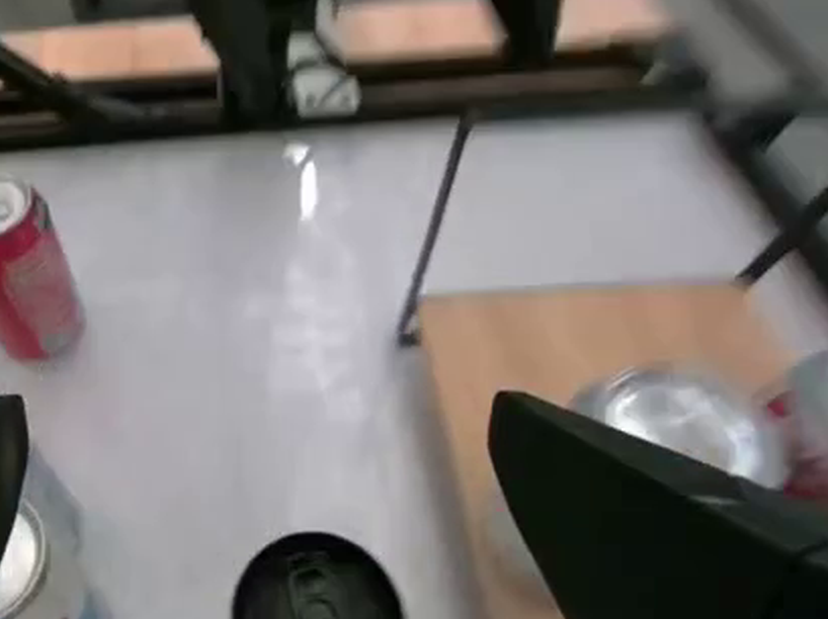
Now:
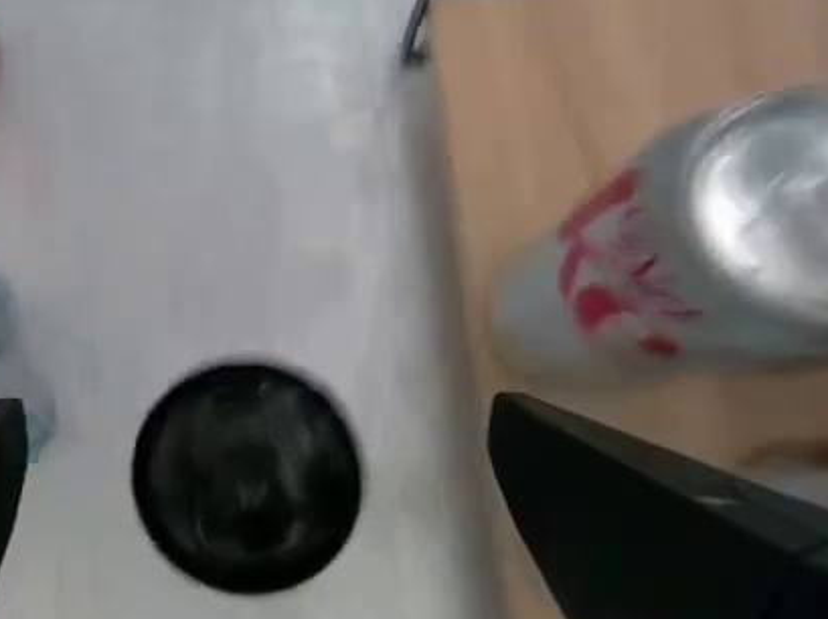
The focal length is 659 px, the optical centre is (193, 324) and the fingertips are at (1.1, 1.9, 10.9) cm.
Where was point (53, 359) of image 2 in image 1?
[112, 575]
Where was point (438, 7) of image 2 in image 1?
[423, 306]
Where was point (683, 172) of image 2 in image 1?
[598, 410]
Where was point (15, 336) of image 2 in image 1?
[80, 551]
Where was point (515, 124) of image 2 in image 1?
[490, 390]
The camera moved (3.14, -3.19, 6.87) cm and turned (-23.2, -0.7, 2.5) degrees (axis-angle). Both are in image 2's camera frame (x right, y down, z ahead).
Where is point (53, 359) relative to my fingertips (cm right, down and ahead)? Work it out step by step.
Match in image 1: (112, 575)
Lens distortion: small
Corrected for the turn = (112, 575) rotated by (23.2, 0.7, -2.5) degrees = (130, 300)
Parallax in x = 130 - 53 = 77 px
Pixels from centre = 130 - 193 = -63 px
Depth = (focal length * move right - pixels from centre * move ahead) / parallax = (659 * 3.14 - (-63) * 6.87) / 77 = (2069.26 - (-432.81)) / 77 = 2502.07 / 77 = 32.5 cm
Right of the camera = (x - centre x) * depth / focal length = (53 - 193) * 32.5 / 659 = -6.9 cm
Down from the camera = (y - centre y) * depth / focal length = (359 - 324) * 32.5 / 659 = 1.7 cm
Offset = (right, down, depth) - fingertips = (-6.9, 1.7, 32.5) - (1.1, 1.9, 10.9) = (-8.0, -0.2, 21.6) cm
Is that point where the fingertips would close? no
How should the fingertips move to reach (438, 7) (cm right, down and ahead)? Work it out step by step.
Match in image 1: (423, 306)
Lens distortion: small, but the shift is too small to rely on once the turn is undone
Depth: about 28.9 cm
Right of the camera: about 10.9 cm
Down from the camera: about -14.1 cm
Offset = (right, down, depth) - fingertips = (10.9, -14.1, 28.9) - (1.1, 1.9, 10.9) = (9.8, -16.0, 18.0) cm
Is that point where the fingertips would close? no
